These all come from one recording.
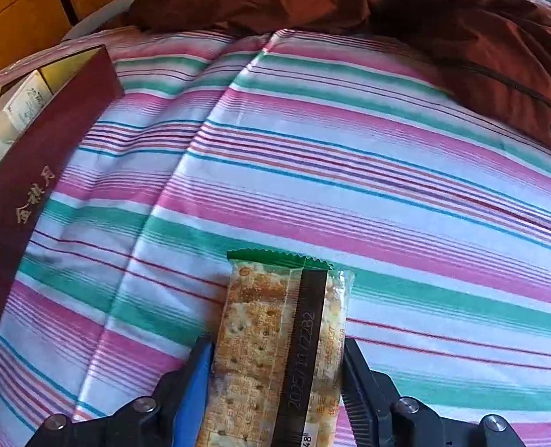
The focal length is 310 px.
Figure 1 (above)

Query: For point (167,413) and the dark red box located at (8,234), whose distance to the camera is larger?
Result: dark red box located at (8,234)
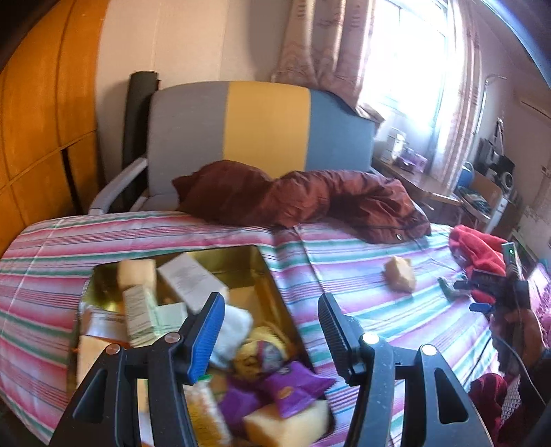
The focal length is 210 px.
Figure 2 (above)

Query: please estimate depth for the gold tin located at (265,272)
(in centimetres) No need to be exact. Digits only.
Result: 28
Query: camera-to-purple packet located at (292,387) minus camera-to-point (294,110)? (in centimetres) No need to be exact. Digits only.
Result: -65
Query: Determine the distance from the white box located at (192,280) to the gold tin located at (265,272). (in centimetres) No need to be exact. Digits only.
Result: 10
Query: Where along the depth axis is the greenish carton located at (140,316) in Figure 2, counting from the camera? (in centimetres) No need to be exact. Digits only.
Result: 16
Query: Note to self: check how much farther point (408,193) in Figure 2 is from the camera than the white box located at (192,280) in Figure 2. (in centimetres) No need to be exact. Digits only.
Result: 67
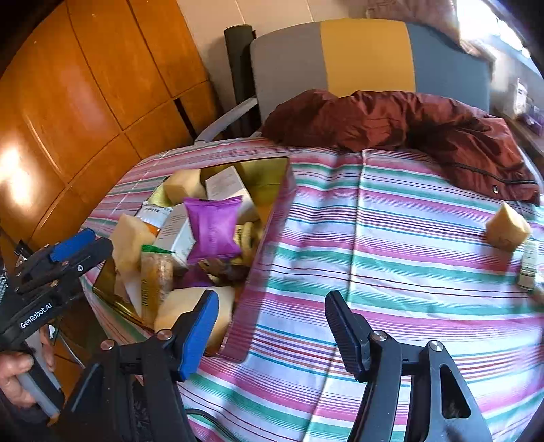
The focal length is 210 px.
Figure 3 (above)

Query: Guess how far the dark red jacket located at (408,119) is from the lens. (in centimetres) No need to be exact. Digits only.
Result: 26
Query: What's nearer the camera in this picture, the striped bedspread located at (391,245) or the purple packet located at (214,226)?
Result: purple packet
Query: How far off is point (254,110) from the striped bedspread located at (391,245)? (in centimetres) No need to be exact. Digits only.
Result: 102
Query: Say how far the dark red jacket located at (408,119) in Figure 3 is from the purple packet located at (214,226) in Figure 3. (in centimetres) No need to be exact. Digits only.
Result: 36
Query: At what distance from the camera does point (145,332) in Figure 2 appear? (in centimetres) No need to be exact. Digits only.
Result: 15
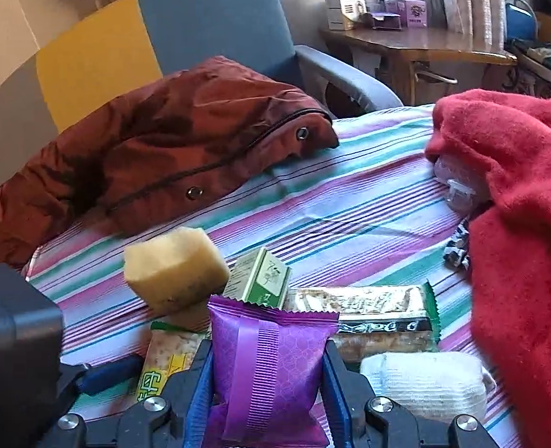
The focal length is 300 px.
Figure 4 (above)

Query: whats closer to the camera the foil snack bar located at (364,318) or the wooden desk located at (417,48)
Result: foil snack bar
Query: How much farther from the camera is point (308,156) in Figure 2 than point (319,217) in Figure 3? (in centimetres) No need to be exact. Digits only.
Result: 62
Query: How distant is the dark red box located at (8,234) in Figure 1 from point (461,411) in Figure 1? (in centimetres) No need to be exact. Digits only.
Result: 25
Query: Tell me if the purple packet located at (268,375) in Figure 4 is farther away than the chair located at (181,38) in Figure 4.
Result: no
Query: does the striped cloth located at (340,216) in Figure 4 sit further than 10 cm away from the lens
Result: yes
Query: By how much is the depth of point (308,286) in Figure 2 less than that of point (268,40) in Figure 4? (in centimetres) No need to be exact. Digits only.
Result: 38
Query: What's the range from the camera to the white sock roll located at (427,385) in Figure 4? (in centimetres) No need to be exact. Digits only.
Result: 10
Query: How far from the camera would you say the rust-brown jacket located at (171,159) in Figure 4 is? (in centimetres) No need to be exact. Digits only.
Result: 29
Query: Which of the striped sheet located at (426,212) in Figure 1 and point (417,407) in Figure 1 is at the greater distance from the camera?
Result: striped sheet located at (426,212) in Figure 1
